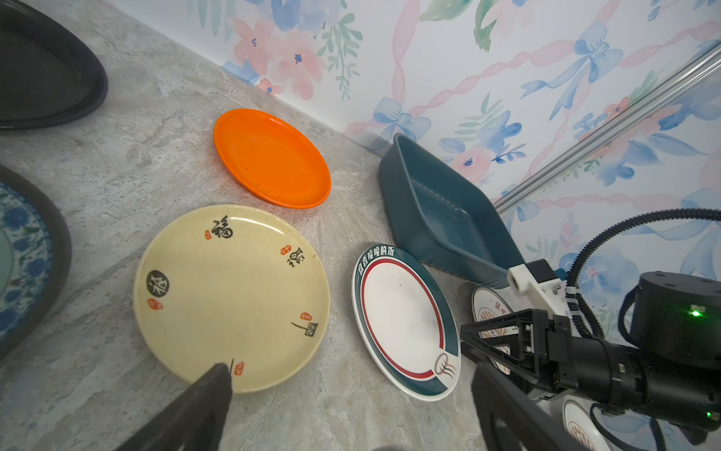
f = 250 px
- Does the yellow plate at (231,295) lie closer than 0.1 m to the tips of the claw? Answer in JSON.
- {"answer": false}
- Does the blue-rimmed plate at (404,317) lie closer than 0.13 m to the tips of the claw? Answer in JSON.
- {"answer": false}
- Does the orange plate at (266,152) lie closer than 0.2 m to the tips of the claw? Answer in JSON.
- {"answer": false}
